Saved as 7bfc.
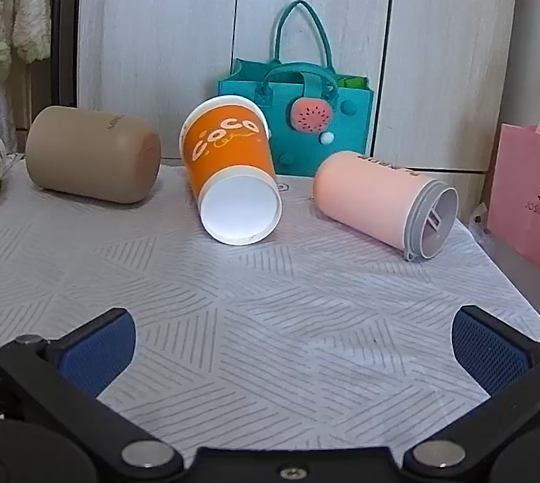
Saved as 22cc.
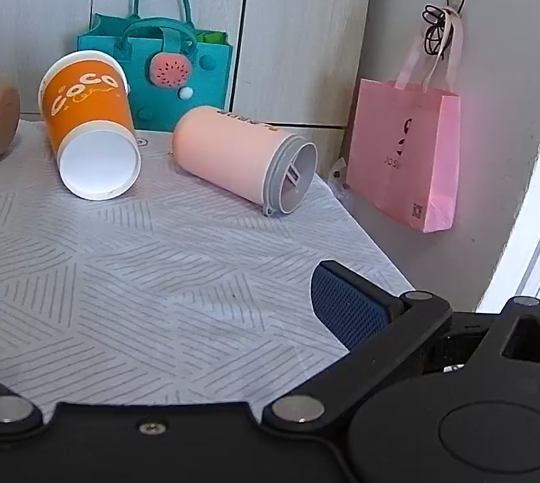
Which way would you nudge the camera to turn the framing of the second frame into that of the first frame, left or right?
left
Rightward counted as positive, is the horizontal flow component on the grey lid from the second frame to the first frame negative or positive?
positive
